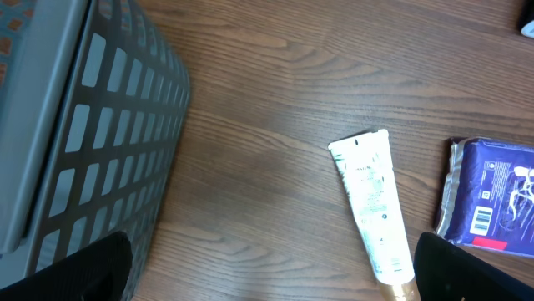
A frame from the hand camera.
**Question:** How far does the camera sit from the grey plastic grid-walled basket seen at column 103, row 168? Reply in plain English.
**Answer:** Estimated at 17.9 cm.

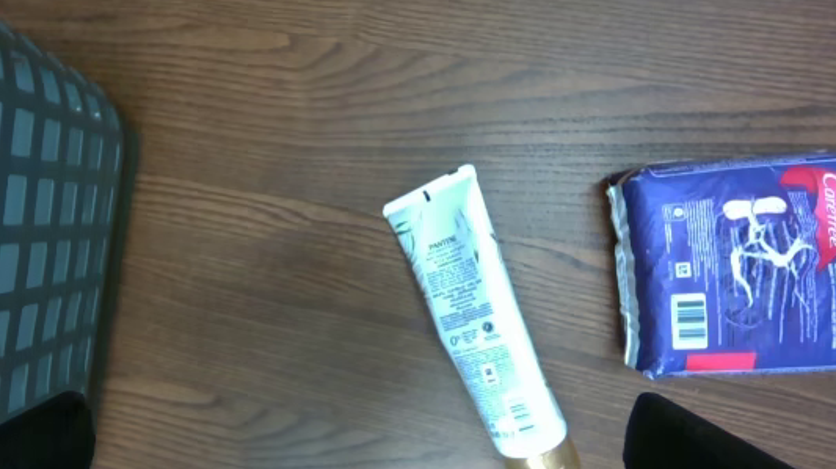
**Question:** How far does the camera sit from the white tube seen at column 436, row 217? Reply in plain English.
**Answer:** Estimated at 34.7 cm.

